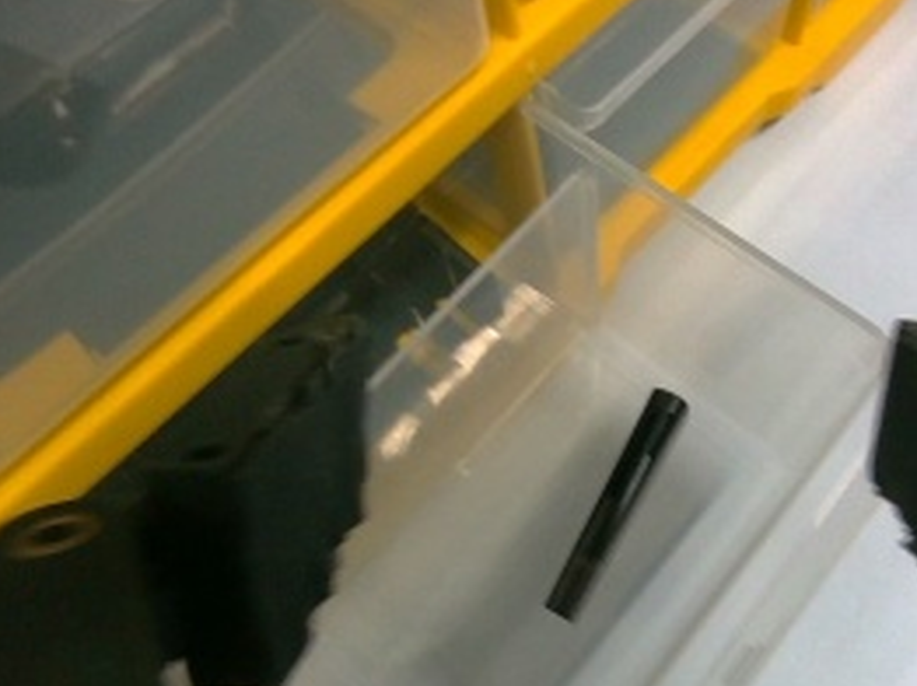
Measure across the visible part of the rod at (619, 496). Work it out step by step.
Actual span ≈ 5.9 cm
Endpoints: (560, 615), (672, 393)
Apparent span = √((672 - 560)² + (615 - 393)²) = 249 px
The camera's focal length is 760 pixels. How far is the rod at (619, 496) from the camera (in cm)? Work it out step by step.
Depth = focal length × actual span / apparent span = 760 × 5.9 / 249 = 18.0 cm
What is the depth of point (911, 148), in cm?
26.3
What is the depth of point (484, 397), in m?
0.221
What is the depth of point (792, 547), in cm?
21.1
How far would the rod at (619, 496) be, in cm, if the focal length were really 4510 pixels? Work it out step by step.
Depth = focal length × actual span / apparent span = 4510 × 5.9 / 249 = 106.9 cm
